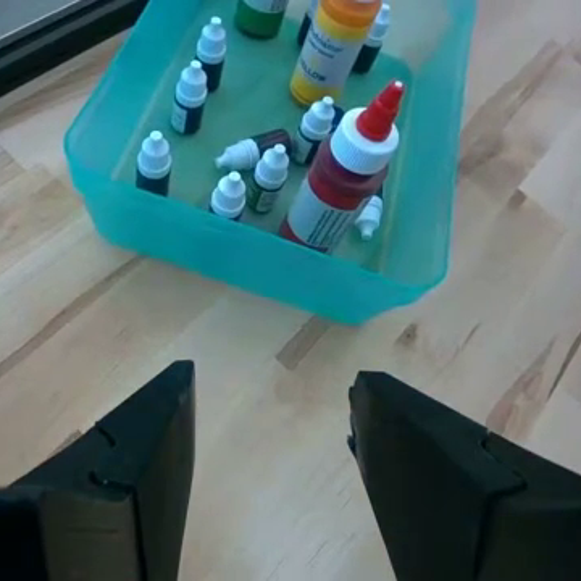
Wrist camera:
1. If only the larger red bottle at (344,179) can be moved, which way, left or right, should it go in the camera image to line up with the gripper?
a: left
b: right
a: left
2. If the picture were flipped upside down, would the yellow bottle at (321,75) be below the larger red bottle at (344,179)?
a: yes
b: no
a: yes
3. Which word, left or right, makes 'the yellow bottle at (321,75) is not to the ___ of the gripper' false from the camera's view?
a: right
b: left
a: right
